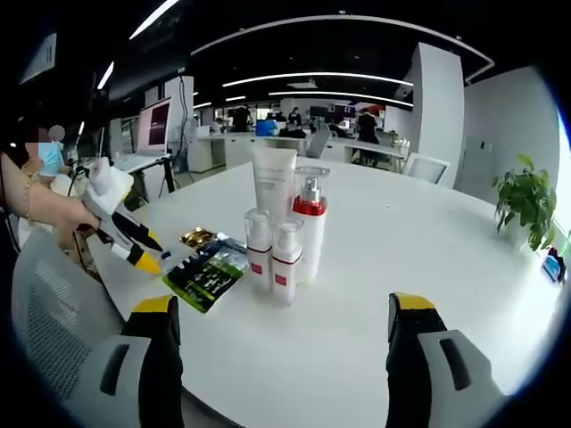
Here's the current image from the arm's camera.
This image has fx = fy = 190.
Query: Depth reading at the point at 162,242? [millimeters] Answer in JSON.
Result: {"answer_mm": 350}
Query: Tell me: the point at 289,242 or the point at 159,81, which is nearer the camera? Answer in JSON.
Result: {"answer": "point at 289,242"}
Query: Guess how far the point at 397,177 is from the lens. [millimeters] Answer in JSON.
Result: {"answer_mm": 856}
Query: The point at 153,235 is further than the point at 277,159 by how much? [millimeters] Answer in JSON.
Result: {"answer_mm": 89}
